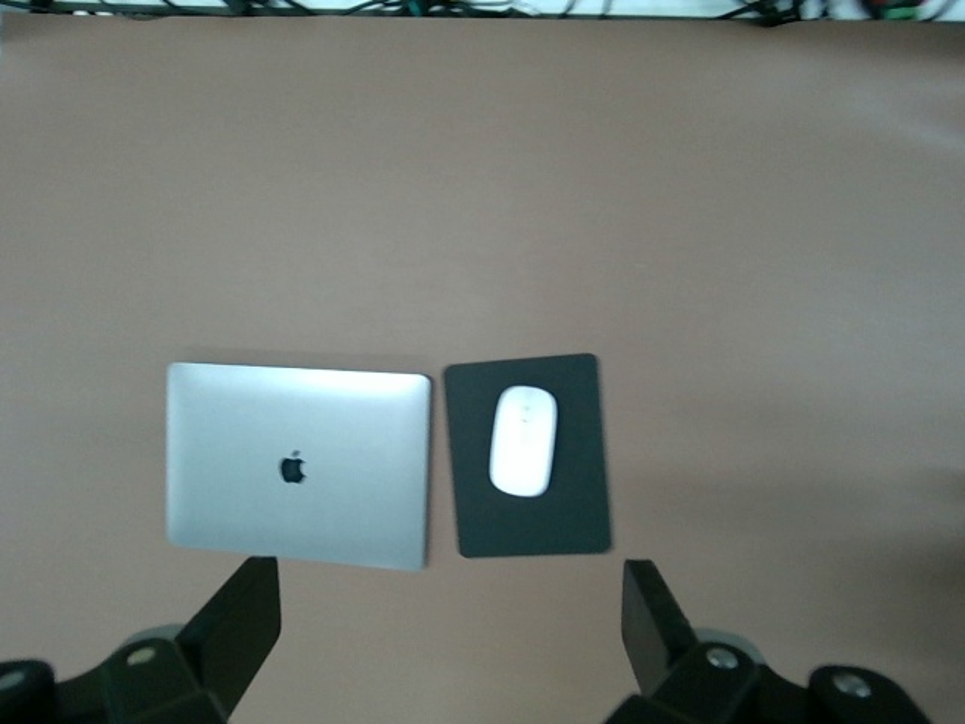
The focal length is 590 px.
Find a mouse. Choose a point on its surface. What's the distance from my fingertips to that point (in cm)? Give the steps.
Where the fingertips would meet: pixel (450, 589), depth ≈ 16.4 cm
Mouse: pixel (523, 439), depth ≈ 59.0 cm
Ahead = object depth - fingertip depth = 59.0 - 16.4 = 42.6 cm
Right of the fingertips ≈ 4.7 cm
Down from the fingertips ≈ 0.9 cm
Distance = √(ahead² + right² + down²) = √(42.6² + 4.7² + 0.9²) = 42.9 cm
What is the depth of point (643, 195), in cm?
58.5
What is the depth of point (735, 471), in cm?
58.3
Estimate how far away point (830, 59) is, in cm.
55.7
